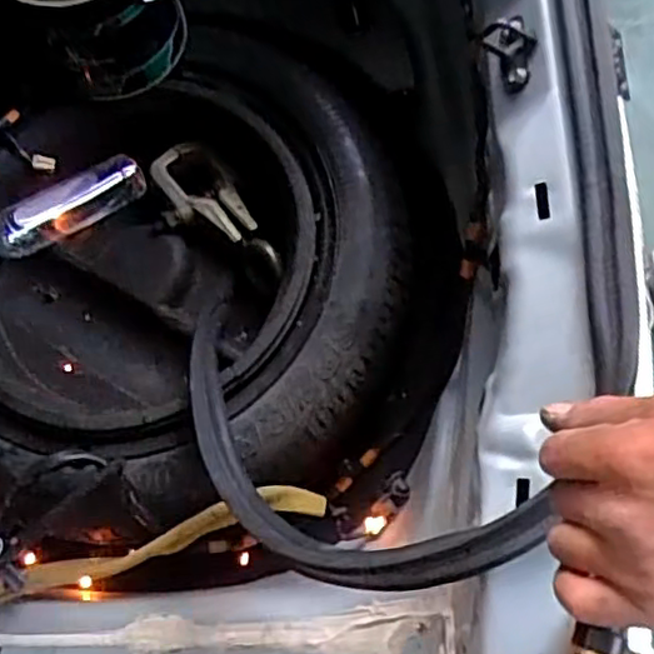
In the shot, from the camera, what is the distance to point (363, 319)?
0.73m

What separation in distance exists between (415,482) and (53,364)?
0.41 m

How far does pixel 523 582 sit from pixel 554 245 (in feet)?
0.71

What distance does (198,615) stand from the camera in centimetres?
69.0

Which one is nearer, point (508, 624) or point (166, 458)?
point (508, 624)

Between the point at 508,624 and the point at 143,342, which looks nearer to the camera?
the point at 508,624

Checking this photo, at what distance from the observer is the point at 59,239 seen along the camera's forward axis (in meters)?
0.89

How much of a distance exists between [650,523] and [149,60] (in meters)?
0.73

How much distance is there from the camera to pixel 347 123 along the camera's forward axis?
0.80 m

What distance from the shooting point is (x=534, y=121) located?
1.784ft

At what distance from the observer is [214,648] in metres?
0.67

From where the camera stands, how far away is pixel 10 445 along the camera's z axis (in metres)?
0.74

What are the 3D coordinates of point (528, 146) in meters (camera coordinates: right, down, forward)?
(0.142, -0.127, 0.542)

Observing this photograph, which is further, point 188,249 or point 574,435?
point 188,249

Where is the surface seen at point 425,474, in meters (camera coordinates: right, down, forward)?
(0.097, 0.145, 0.754)

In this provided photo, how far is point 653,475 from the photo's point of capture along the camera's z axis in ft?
1.01

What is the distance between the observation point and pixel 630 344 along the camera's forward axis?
0.48 meters

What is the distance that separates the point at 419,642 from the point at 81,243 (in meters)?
0.57

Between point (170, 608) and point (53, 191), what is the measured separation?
19.29 inches

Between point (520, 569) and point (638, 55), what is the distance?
1.22 meters

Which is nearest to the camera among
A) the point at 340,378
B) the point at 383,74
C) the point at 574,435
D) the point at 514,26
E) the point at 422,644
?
the point at 574,435

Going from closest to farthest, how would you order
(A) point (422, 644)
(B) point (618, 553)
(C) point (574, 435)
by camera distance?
1. (B) point (618, 553)
2. (C) point (574, 435)
3. (A) point (422, 644)

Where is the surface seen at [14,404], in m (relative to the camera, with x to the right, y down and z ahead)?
(-0.306, 0.076, 0.750)
